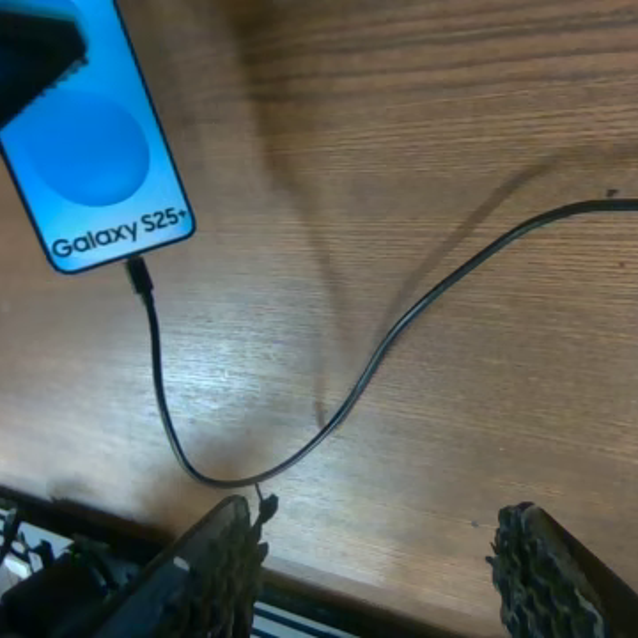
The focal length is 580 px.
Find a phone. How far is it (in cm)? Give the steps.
Pixel: (85, 149)
Endpoints: (2, 152), (150, 97)
Apparent size = sqrt((150 - 2)**2 + (152 - 97)**2) = 158 px
Physical size ~ 7.4 cm
Depth = focal length * physical size / apparent size = 580 * 7.4 / 158 = 27.2 cm
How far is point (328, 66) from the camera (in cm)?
29.4
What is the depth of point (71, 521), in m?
0.515
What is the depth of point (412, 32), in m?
0.270
